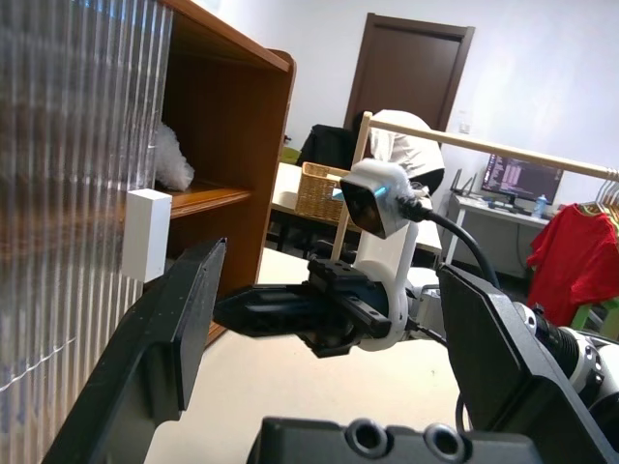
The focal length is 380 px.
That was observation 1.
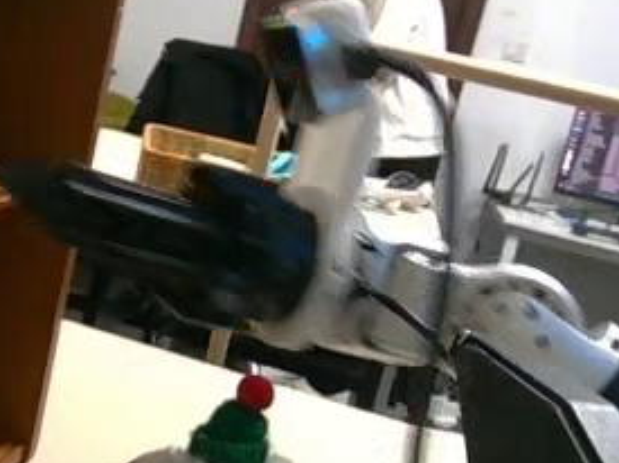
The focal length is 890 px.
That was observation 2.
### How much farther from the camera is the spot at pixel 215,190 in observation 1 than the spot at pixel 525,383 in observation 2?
32.3 cm

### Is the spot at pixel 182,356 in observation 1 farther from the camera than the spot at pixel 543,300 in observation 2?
nope

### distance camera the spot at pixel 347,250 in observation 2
35.6 cm

